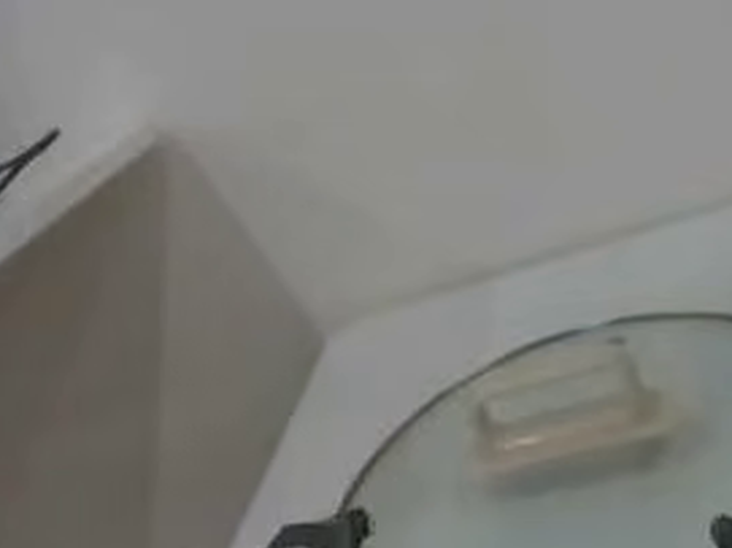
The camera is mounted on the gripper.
Operator: Determine whether the spot at pixel (295,444) is positioned at a distance of less than 40 centimeters from the camera. Yes or no?
Robot: no
Operator: Need to know if the spot at pixel (55,392) is further from the camera than the spot at pixel (619,317). Yes or no?
Robot: yes
Operator: Depth check: which is nearer the camera, the spot at pixel (463,249) or the spot at pixel (85,471)? Answer in a sentence.
Robot: Weighing the spot at pixel (463,249) against the spot at pixel (85,471) for camera distance, the nearer is the spot at pixel (463,249).
Operator: Find the distance between the spot at pixel (406,139) and the camera. Answer in centimeters. Answer in a sentence.
Robot: The spot at pixel (406,139) appears at a camera distance of 67.1 centimeters.
